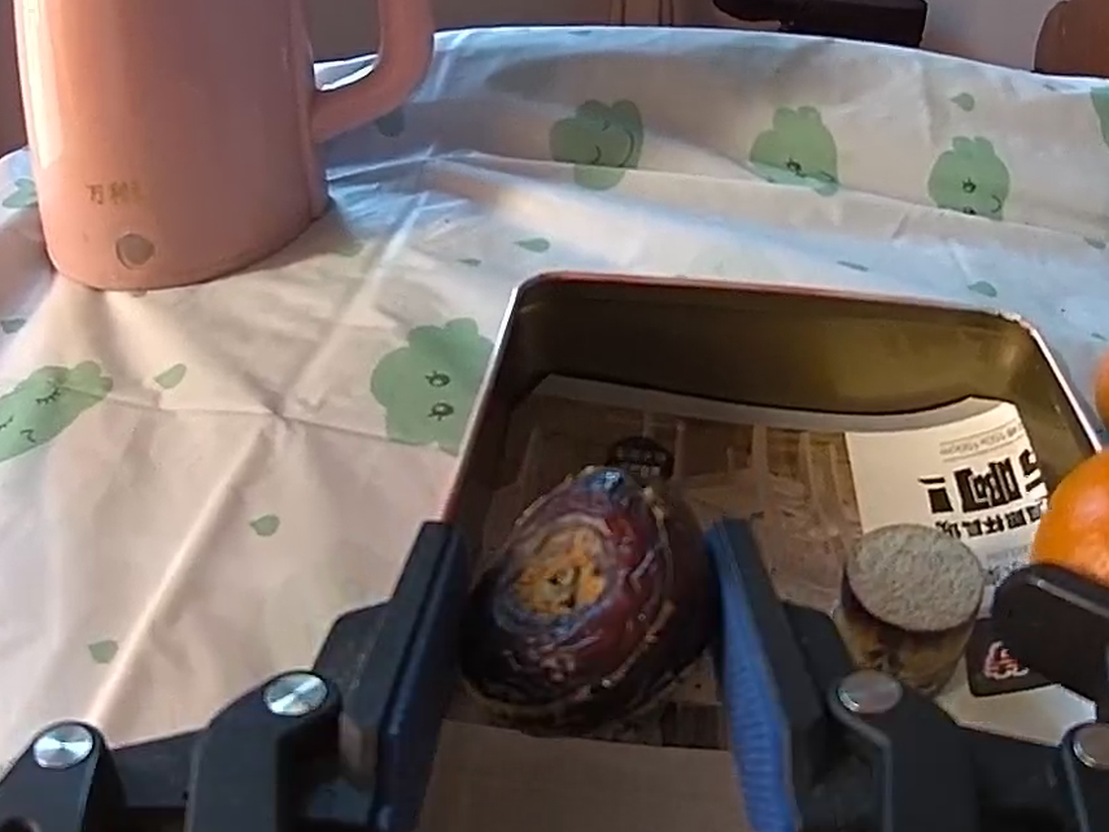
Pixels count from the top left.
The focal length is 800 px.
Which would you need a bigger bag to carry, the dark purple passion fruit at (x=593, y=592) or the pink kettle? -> the pink kettle
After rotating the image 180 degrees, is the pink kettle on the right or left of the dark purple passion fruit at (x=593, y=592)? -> right
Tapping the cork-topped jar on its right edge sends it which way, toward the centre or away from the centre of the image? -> toward the centre
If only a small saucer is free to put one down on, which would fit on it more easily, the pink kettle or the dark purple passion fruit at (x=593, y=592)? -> the dark purple passion fruit
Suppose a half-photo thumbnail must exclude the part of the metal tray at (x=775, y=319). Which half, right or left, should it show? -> left
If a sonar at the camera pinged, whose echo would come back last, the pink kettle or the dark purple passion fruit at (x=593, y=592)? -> the pink kettle
